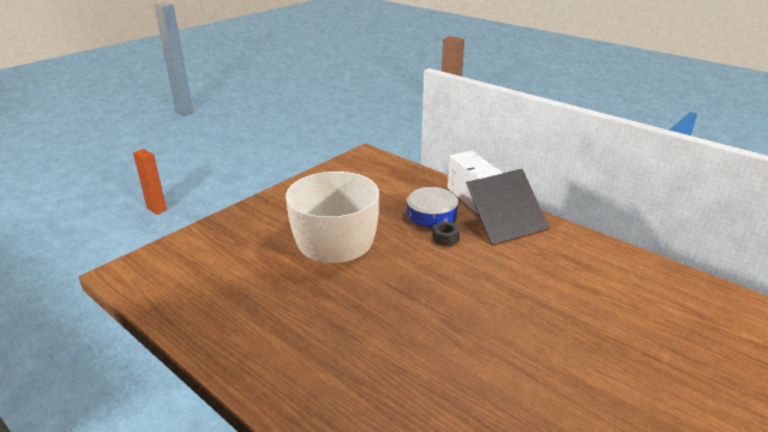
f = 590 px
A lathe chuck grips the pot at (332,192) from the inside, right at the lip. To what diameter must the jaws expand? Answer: 0.136m
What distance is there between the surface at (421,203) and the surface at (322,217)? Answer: 0.201m
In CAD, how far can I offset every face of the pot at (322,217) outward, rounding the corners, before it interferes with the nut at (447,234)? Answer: 0.089m
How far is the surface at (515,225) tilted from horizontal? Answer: 39 deg
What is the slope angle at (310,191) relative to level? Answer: 87 deg
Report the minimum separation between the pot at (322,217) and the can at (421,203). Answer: 0.064m
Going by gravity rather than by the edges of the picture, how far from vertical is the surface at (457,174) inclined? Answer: 0 deg
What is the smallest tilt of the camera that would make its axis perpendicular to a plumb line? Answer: 32 deg
